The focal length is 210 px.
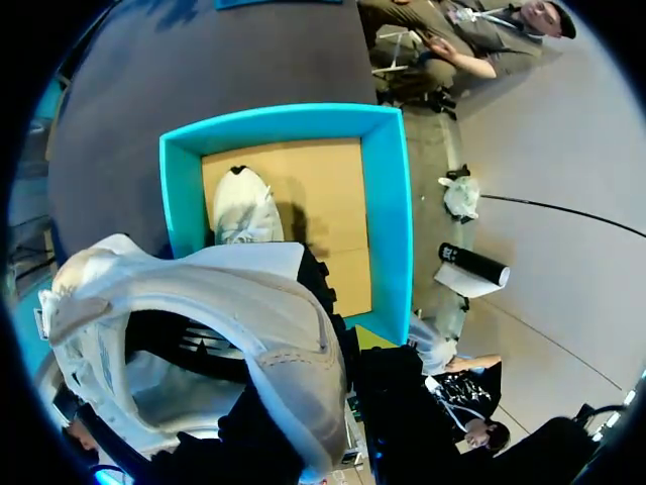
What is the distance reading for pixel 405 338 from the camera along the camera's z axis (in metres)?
0.320

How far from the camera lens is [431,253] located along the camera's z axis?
1.446 meters

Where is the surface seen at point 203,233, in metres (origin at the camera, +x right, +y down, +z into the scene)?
(-0.216, -0.024, 0.294)

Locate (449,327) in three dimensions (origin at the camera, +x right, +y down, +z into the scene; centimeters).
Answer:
(109.6, 77.4, 176.7)

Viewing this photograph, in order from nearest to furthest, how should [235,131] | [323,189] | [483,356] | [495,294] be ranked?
[235,131] → [323,189] → [483,356] → [495,294]

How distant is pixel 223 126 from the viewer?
191mm

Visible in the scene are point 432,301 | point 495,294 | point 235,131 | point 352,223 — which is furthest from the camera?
point 432,301

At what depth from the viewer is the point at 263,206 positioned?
27.6 centimetres

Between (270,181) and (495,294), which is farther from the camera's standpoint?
(495,294)

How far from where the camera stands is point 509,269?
0.953m

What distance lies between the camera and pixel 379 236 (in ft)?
1.179

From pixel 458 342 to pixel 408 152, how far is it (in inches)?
73.05

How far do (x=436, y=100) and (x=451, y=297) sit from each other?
1.598m

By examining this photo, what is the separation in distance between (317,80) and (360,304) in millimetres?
461

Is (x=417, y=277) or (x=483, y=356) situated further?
(x=417, y=277)

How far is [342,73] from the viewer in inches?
12.27

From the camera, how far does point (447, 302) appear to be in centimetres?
165.3

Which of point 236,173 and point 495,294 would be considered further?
point 495,294

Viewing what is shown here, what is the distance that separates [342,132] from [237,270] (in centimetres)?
29.6

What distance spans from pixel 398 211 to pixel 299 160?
0.608 ft

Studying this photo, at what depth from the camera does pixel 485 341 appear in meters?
1.399

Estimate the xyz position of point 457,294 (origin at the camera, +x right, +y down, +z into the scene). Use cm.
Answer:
(108.3, 41.4, 166.6)

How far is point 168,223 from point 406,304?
1.119 feet
